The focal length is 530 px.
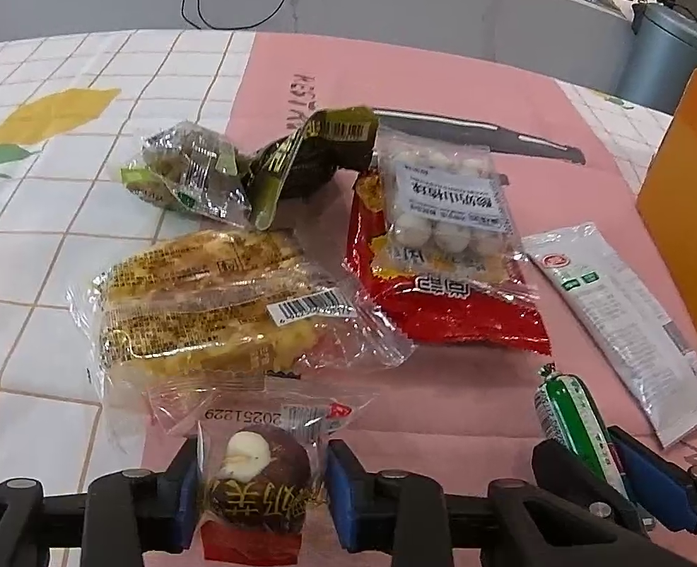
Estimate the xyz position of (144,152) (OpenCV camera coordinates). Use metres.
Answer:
(-0.101, -0.068, 0.248)

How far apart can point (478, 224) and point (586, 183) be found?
17.6cm

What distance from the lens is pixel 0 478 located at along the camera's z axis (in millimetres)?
158

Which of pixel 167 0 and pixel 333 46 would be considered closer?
pixel 333 46

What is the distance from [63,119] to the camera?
32.8cm

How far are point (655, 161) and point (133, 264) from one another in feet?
1.098

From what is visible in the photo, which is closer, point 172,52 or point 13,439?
point 13,439

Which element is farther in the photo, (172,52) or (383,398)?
(172,52)

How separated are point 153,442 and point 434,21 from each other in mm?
1476

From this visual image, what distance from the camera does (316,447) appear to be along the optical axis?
0.414 feet

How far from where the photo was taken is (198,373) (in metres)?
0.171

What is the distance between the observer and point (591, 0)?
1.326 m

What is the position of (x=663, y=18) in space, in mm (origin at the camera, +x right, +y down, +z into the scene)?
(908, -749, 1152)

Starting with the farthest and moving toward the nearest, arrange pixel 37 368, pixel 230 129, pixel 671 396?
pixel 230 129
pixel 671 396
pixel 37 368

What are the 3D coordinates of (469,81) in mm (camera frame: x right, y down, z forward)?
(110, -177, 435)

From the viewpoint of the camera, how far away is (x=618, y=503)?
0.442 ft

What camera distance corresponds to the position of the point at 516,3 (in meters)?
1.310

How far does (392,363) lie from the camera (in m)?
0.188

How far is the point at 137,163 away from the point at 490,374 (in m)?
0.188

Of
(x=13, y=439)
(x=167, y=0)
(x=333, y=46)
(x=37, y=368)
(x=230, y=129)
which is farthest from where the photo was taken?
(x=167, y=0)

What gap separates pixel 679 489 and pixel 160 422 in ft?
0.604

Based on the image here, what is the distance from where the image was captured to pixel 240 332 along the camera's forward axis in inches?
7.11

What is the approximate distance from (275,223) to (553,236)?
16.1 cm
